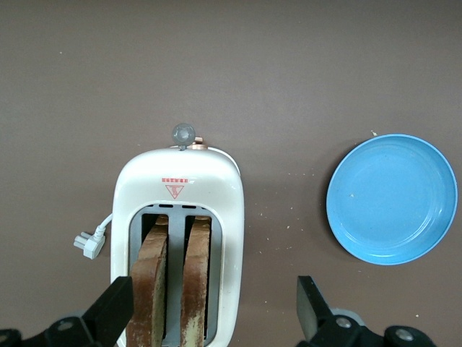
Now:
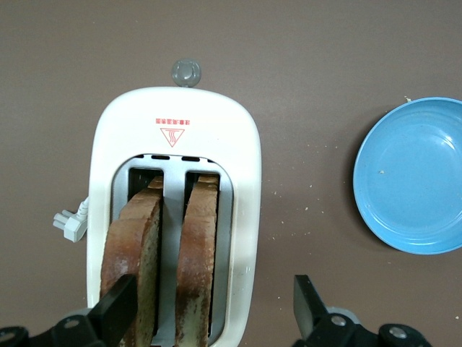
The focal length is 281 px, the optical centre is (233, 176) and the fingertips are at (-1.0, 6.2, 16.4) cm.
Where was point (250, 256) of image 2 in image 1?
[236, 278]
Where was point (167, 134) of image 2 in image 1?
[171, 189]
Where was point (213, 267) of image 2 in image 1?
[206, 295]
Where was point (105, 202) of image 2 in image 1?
[125, 240]
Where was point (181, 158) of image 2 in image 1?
[182, 206]
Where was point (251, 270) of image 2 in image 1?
[237, 289]
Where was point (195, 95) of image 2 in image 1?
[192, 157]
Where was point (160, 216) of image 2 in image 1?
[167, 249]
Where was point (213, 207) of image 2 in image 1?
[206, 248]
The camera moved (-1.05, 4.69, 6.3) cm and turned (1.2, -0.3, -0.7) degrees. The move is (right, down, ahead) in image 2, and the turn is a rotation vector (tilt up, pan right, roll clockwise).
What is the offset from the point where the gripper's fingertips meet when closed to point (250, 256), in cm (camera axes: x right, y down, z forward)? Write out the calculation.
In image 1: (236, 278)
Lens distortion: small
Corrected for the turn = (236, 278) rotated by (-1.2, 0.3, 0.7) degrees = (236, 285)
Parallax in y = 285 - 256 = 29 px
Pixels from centre = 285 - 176 = 109 px
Depth = (focal length * move down - pixels from centre * move ahead) / parallax = (281 * 4.69 - 109 * 6.3) / 29 = (1317.89 - 686.7) / 29 = 631.19 / 29 = 21.8 cm
Right of the camera = (x - centre x) * depth / focal length = (250 - 233) * 21.8 / 281 = 1.3 cm
Down from the camera = (y - centre y) * depth / focal length = (256 - 176) * 21.8 / 281 = 6.2 cm
From the fingertips = (right, down, depth) - fingertips = (1.3, 6.2, 21.8) - (-1.0, 6.2, 16.4) = (2.3, 0.0, 5.4) cm
If I closed now, would that point be between the fingertips? no
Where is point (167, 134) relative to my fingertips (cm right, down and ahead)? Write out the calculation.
In image 1: (171, 189)
Lens distortion: small
Corrected for the turn = (171, 189) rotated by (-1.2, 0.3, 0.7) degrees = (172, 194)
Parallax in y = 194 - 134 = 60 px
Pixels from centre = 194 - 176 = 18 px
Depth = (focal length * move down - pixels from centre * move ahead) / parallax = (281 * 4.69 - 18 * 6.3) / 60 = (1317.89 - 113.4) / 60 = 1204.49 / 60 = 20.1 cm
Right of the camera = (x - centre x) * depth / focal length = (167 - 233) * 20.1 / 281 = -4.7 cm
Down from the camera = (y - centre y) * depth / focal length = (134 - 176) * 20.1 / 281 = -3.0 cm
From the fingertips = (right, down, depth) - fingertips = (-4.7, -3.0, 20.1) - (-1.0, 6.2, 16.4) = (-3.7, -9.2, 3.7) cm
If I closed now, would that point be between the fingertips? no
